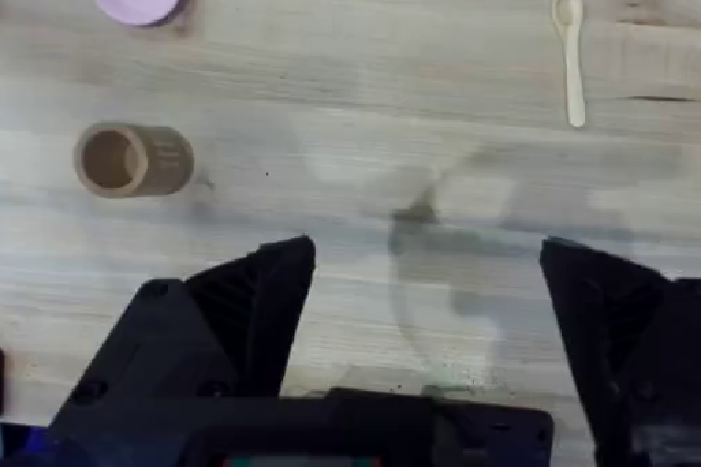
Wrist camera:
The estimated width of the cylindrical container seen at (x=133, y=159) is 2.1 inches.
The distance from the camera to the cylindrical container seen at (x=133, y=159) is 16.3 inches.
